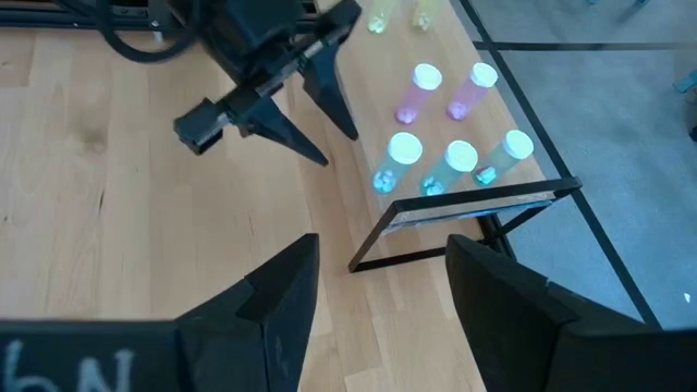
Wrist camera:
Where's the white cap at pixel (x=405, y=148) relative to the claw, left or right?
right
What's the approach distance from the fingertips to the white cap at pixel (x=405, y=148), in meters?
0.180 meters
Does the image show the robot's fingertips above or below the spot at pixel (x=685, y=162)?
below
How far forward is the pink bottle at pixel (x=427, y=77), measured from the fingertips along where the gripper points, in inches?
9.6 inches
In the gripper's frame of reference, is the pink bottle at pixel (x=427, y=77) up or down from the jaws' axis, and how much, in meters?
0.041 meters up
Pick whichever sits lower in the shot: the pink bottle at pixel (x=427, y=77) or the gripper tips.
the gripper tips
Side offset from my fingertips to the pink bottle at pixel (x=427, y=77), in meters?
0.062 meters right
